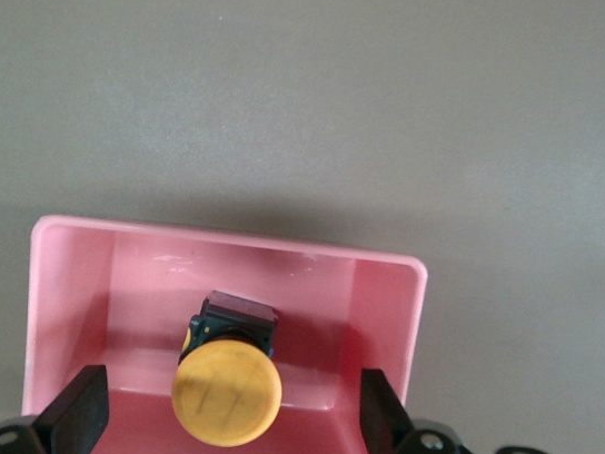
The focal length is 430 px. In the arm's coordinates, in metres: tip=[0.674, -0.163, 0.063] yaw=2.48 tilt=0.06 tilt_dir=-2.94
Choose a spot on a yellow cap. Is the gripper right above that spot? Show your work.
Yellow cap: pixel (227, 397)
Where the gripper would land: (238, 378)
Error right in the image ≈ -0.004 m
Error up in the image ≈ -0.002 m
Image right, in the arm's axes = (cos(yaw), sin(yaw)) = (cos(2.48), sin(2.48)) = (-0.789, 0.614)
Image up, in the arm's axes = (-sin(yaw), cos(yaw)) = (-0.614, -0.789)
Move = error right · image right + error up · image up = -0.004 · (-0.789, 0.614) + (-0.002) · (-0.614, -0.789) = (0.004, -0.001) m
New position = tip + move = (0.674, -0.163) + (0.004, -0.001) = (0.678, -0.164) m
Length of the move = √(0.004² + (-0.001)²) = 0.004 m
Lined up (within 0.02 m)? 0.004 < 0.02, so yes
